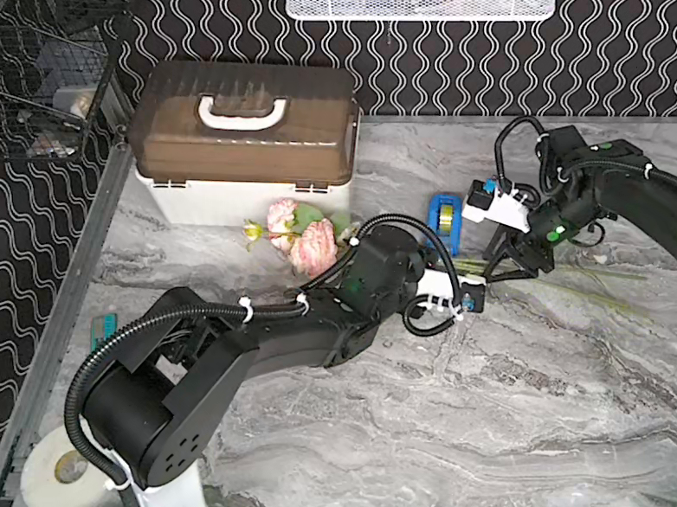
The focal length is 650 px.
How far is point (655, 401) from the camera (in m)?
0.890
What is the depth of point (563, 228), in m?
0.838
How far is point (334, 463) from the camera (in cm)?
84.1
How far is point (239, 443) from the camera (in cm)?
85.5
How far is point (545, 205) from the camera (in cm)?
85.3
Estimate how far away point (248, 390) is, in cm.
90.1
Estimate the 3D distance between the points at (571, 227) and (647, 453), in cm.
31.6
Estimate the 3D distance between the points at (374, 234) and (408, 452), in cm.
31.6
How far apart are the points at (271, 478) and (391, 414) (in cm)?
17.4
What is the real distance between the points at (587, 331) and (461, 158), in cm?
37.7
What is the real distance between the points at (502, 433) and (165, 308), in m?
0.530
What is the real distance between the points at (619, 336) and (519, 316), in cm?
14.8
